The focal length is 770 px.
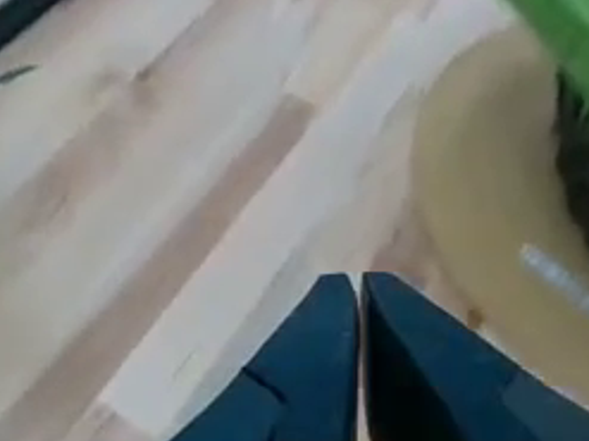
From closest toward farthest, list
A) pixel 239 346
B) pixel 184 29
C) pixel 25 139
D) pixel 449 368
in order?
pixel 449 368 → pixel 239 346 → pixel 25 139 → pixel 184 29

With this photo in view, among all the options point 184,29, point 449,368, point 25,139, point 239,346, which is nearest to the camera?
point 449,368

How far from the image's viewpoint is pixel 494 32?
671 mm

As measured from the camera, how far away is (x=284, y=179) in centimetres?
55.6

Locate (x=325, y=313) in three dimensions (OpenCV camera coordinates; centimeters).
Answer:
(0.4, 1.1, 9.2)

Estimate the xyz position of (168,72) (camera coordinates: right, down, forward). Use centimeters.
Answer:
(-9.9, -11.5, 59.4)

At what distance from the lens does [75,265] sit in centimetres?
49.7

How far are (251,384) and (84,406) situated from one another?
1.337 feet

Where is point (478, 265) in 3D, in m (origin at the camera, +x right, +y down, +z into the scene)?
(0.127, 0.031, 0.540)

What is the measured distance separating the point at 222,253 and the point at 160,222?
1.88 inches

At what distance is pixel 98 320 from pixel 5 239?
0.09 metres

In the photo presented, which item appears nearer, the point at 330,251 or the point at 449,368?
the point at 449,368

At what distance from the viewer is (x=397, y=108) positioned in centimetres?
60.8

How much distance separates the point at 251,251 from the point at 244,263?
0.01 m

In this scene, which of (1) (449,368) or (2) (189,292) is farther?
(2) (189,292)

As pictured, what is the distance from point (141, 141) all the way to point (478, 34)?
0.31 m

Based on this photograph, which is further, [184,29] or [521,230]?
[184,29]

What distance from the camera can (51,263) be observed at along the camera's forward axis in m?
0.50

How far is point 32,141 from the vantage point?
0.54 m

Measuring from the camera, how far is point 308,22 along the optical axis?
2.116 feet

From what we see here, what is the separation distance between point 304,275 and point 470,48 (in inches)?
10.58

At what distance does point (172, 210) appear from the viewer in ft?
1.74

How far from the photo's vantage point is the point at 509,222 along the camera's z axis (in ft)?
1.85
